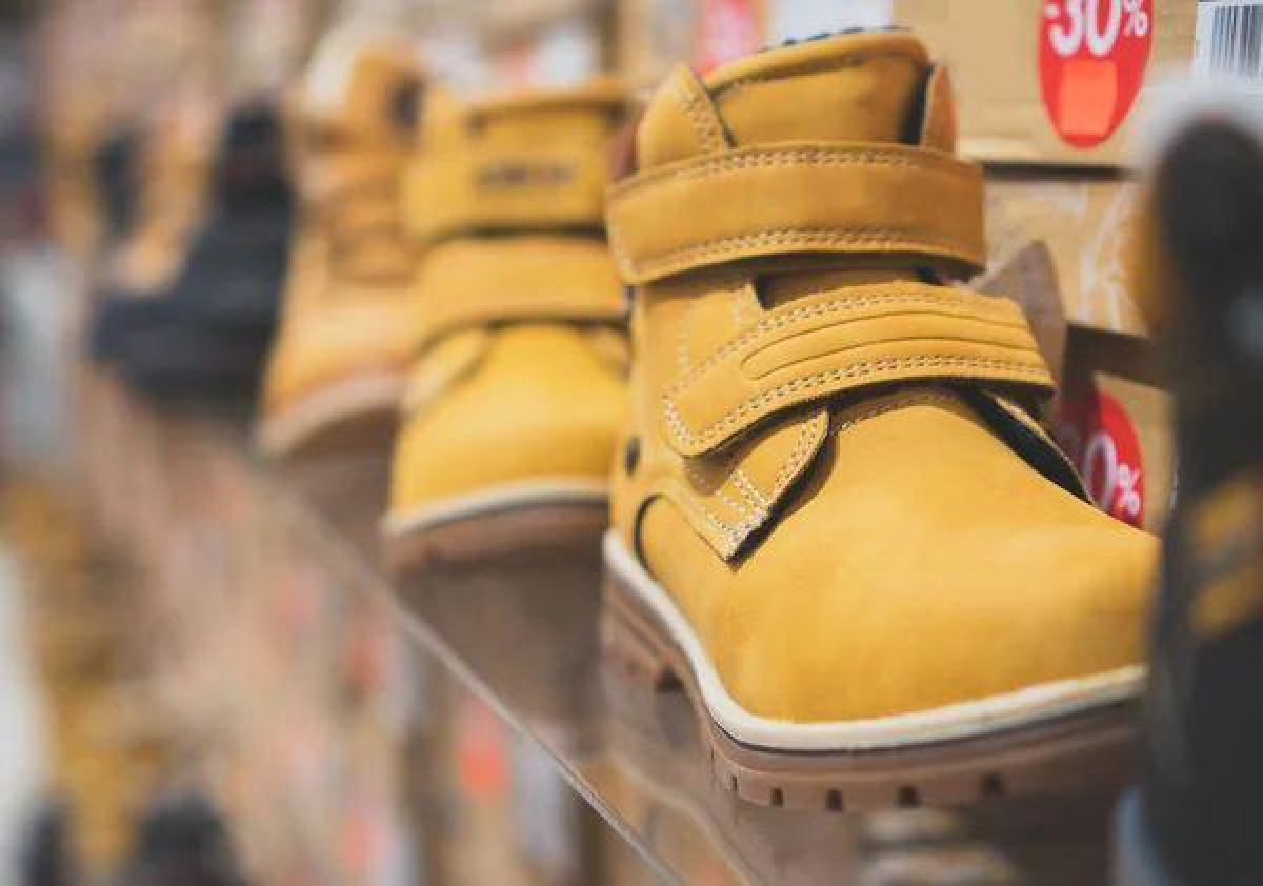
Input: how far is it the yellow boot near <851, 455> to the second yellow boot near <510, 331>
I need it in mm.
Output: 207
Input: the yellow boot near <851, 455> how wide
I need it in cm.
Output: 9.0
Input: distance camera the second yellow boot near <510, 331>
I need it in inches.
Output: 24.8
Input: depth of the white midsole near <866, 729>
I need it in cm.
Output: 40.4
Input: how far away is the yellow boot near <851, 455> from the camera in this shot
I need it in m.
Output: 0.440
